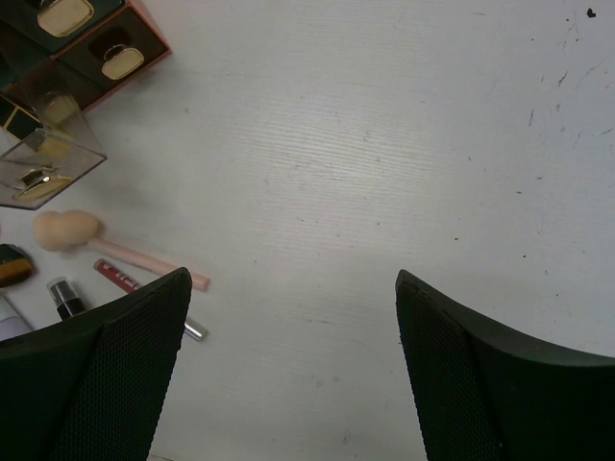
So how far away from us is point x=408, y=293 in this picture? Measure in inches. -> Roughly 5.1 inches
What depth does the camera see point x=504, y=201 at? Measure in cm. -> Roughly 33.6 centimeters
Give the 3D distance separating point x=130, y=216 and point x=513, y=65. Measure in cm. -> Roughly 39.8 centimeters
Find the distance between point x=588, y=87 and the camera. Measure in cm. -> Roughly 33.3 centimeters
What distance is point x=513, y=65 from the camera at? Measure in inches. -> Roughly 13.5 inches
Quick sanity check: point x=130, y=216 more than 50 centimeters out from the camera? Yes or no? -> No
